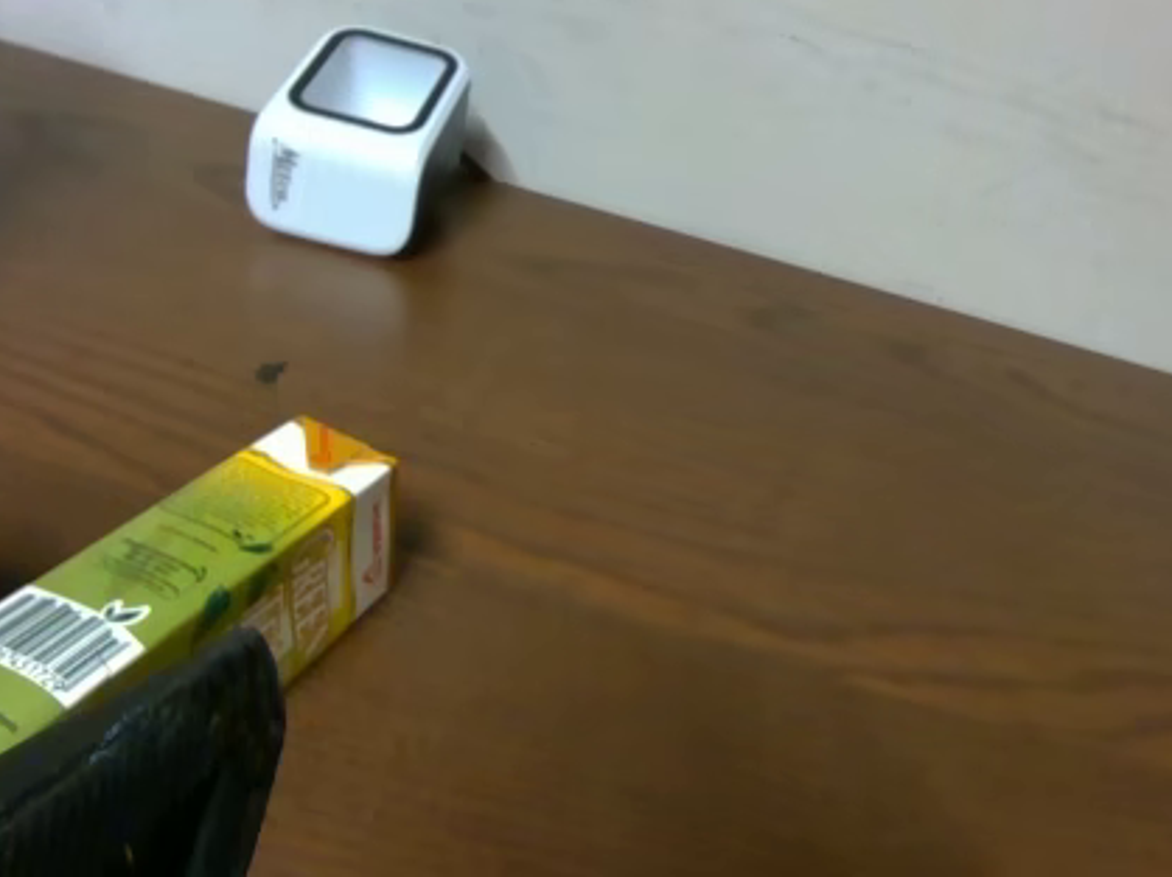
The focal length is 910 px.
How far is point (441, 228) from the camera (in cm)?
53.6
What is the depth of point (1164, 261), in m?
0.601
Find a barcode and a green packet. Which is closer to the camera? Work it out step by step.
Barcode: pixel (43, 637), depth: about 19.3 cm
Green packet: pixel (256, 553), depth: about 22.9 cm
Comparison: 19.3 < 22.9
Answer: barcode
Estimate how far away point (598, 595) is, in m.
0.324
